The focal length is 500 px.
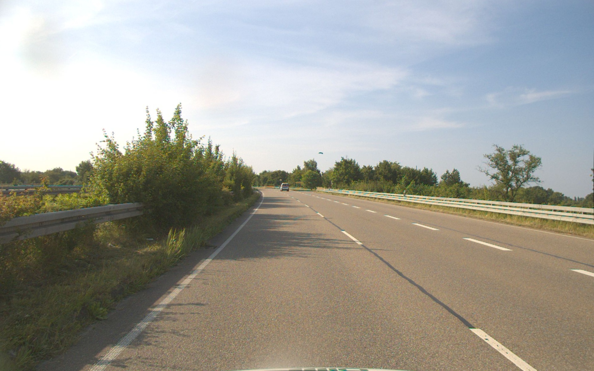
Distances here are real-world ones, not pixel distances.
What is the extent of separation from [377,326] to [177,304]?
8.76 feet

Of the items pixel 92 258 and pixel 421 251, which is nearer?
pixel 92 258

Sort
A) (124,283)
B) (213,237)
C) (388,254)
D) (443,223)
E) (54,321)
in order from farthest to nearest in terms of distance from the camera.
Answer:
(443,223), (213,237), (388,254), (124,283), (54,321)

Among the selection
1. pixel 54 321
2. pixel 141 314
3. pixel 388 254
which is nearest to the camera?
pixel 54 321

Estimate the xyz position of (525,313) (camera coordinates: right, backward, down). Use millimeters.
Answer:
(2852, -6359, 1584)

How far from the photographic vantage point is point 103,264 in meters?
8.13

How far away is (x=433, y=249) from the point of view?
41.5 ft

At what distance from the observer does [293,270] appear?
929 cm

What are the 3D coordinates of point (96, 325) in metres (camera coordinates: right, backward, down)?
(-2.27, -5.51, 1.50)

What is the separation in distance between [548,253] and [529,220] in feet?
32.3

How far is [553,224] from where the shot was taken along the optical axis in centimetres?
1964

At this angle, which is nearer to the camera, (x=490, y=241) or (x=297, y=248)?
(x=297, y=248)

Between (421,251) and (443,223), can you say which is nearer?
(421,251)

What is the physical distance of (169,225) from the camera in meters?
13.8

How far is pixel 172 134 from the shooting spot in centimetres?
1431

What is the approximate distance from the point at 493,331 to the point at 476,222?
18694 millimetres

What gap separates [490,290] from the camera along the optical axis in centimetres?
773

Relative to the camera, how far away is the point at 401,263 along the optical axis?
34.0 ft

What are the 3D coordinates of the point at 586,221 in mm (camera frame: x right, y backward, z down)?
(10050, -17629, 1308)

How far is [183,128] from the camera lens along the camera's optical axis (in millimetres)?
15187

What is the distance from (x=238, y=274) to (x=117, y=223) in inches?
163

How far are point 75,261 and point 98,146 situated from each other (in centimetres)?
673

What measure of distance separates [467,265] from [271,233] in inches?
302
